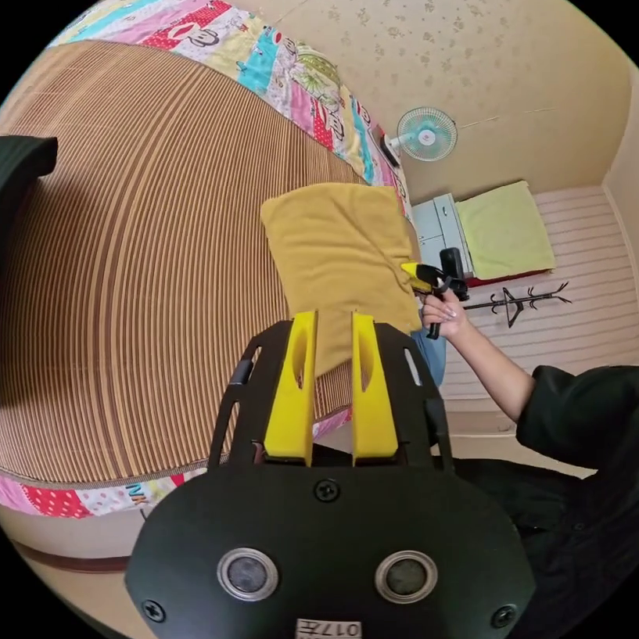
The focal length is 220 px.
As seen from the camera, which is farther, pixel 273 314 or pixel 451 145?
pixel 451 145

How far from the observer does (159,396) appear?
0.929 feet

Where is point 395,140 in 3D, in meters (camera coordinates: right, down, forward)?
(0.538, -1.334, 1.247)

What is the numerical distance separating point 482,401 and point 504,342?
3.061ft

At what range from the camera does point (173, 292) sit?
321 millimetres

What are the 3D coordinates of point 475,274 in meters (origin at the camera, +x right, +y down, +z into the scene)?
(1.752, -0.509, 2.072)

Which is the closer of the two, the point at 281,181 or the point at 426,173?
the point at 281,181

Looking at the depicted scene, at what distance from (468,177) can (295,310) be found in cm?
251.7

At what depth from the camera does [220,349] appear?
37.5cm

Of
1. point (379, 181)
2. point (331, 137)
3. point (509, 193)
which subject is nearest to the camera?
point (331, 137)

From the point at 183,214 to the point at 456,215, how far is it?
102.25 inches

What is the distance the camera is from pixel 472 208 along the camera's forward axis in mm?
1953

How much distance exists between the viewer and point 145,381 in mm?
274

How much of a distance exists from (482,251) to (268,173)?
2.472 metres

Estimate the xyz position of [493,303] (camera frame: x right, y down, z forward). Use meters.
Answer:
(2.025, -0.185, 2.074)

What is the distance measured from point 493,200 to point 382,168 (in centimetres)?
170.6

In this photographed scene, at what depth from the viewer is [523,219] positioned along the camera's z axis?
1584 millimetres

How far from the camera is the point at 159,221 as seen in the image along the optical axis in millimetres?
303

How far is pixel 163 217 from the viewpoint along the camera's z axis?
1.008ft

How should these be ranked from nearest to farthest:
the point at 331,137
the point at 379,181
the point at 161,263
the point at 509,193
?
the point at 161,263, the point at 331,137, the point at 379,181, the point at 509,193

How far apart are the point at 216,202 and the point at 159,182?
125 millimetres

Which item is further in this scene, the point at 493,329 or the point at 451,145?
the point at 493,329

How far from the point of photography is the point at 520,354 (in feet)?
6.586
